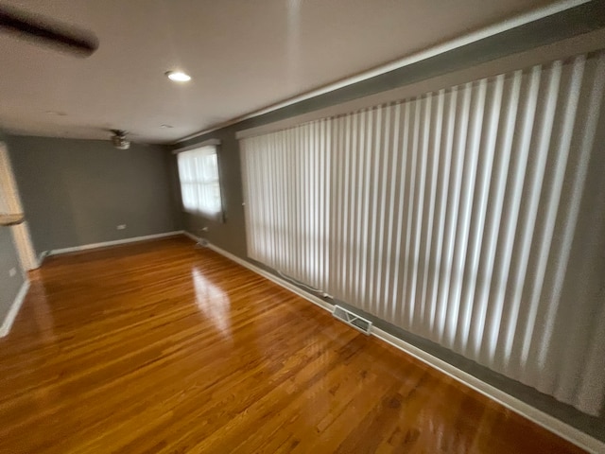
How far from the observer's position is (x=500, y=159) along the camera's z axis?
1311 millimetres

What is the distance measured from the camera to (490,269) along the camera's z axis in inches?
55.8

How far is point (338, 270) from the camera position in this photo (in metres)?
2.35

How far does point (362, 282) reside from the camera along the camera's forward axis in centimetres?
215

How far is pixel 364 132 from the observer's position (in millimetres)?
1912

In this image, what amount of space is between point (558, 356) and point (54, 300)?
4696 millimetres

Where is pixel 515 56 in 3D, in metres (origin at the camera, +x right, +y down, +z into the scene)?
(1.09, -0.87, 1.20)

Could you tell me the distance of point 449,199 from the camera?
60.2 inches

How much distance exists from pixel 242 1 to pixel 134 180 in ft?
18.4

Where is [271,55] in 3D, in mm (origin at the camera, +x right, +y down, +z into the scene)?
(-202, -1131, 1553)

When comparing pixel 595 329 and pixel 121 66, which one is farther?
pixel 121 66

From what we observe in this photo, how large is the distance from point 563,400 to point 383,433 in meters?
0.97

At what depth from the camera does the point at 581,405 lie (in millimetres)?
1207

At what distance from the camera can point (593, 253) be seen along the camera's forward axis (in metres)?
1.11

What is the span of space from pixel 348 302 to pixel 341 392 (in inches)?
33.3

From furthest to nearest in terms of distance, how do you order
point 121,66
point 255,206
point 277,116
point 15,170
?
point 15,170
point 255,206
point 277,116
point 121,66

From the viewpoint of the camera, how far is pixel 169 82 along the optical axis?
1949mm

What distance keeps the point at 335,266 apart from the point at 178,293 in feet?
6.78

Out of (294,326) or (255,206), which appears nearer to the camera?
(294,326)

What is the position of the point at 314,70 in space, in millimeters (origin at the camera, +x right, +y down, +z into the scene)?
(90, -1197, 1803)

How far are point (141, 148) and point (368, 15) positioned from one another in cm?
590

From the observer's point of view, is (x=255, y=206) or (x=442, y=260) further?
(x=255, y=206)

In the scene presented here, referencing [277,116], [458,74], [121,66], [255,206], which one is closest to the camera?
[458,74]
